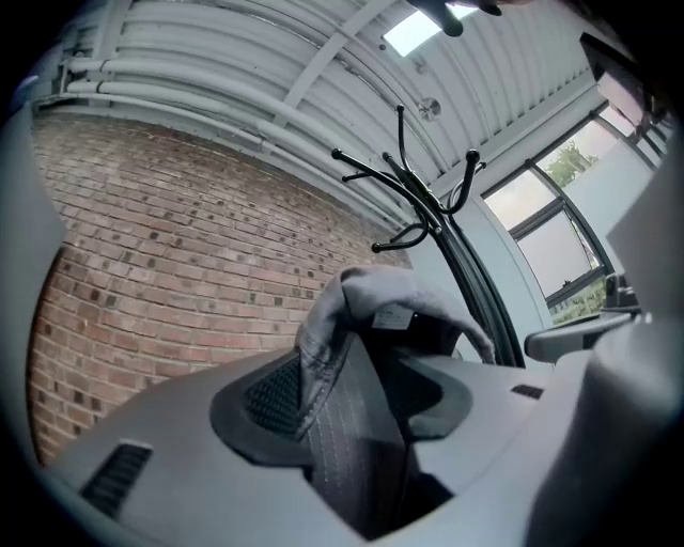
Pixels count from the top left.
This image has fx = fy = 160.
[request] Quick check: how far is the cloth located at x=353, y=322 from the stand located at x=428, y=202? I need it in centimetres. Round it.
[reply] Straight line: 30 centimetres.
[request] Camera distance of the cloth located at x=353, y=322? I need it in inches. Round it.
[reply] Estimated at 3 inches.
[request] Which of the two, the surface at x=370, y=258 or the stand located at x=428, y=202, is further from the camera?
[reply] The surface at x=370, y=258 is deeper.
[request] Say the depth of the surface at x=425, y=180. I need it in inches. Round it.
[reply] Roughly 71 inches.
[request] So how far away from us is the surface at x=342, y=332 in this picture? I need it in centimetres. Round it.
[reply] 8 centimetres or so.
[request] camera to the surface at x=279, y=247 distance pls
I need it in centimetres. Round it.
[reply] That's 81 centimetres.
